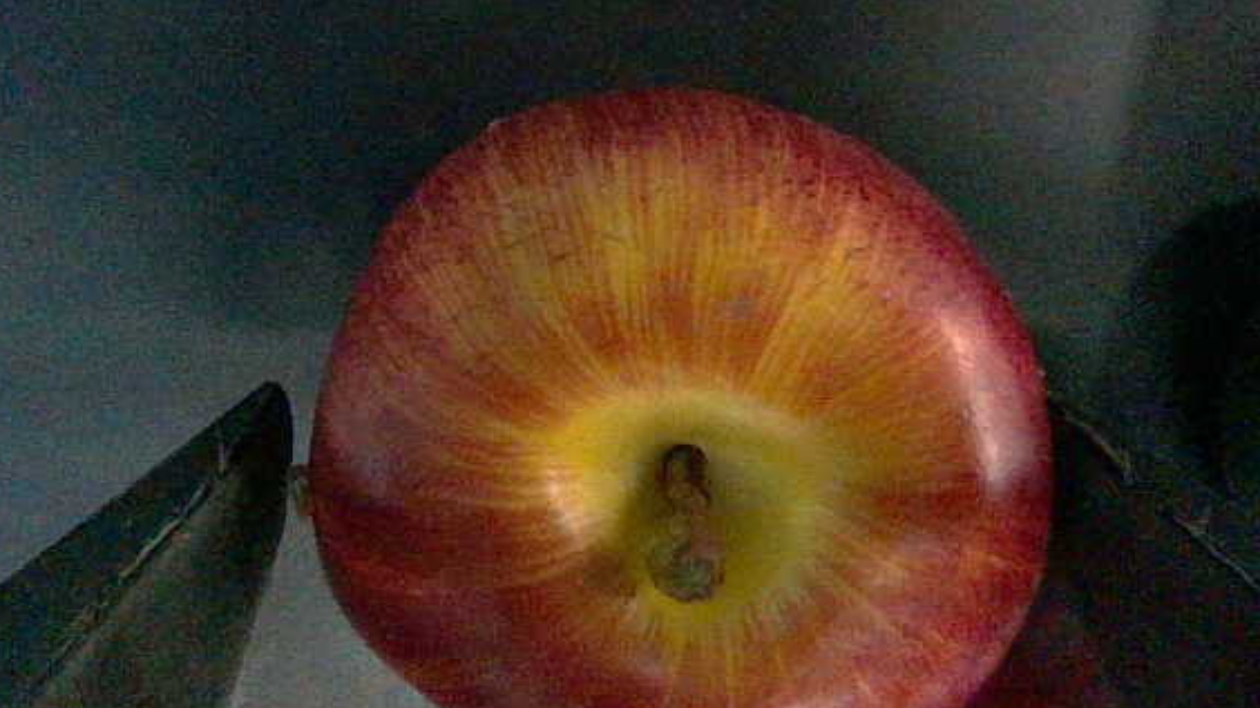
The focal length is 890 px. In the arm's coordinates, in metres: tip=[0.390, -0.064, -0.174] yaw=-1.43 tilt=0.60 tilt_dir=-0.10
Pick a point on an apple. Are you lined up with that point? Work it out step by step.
Apple: at (684, 436)
Going straight down, the gripper lands at: (653, 422)
Gap right in the picture ~ -0.002 m
Gap up in the picture ~ 0.001 m
Picture right, in the arm's axes = (cos(yaw), sin(yaw)) = (cos(-1.43), sin(-1.43)) = (0.140, -0.990)
Picture up, in the arm's axes = (-sin(yaw), cos(yaw)) = (0.990, 0.140)
Move = gap right * picture right + gap up * picture up = -0.002 * (0.140, -0.990) + 0.001 * (0.990, 0.140) = (0.001, 0.002) m
Target = tip + move = (0.390, -0.064) + (0.001, 0.002) = (0.391, -0.062) m
Length of the move = sqrt(0.001**2 + 0.002**2) = 0.002 m
Lined up (within 0.02 m)? 0.002 < 0.02, so yes
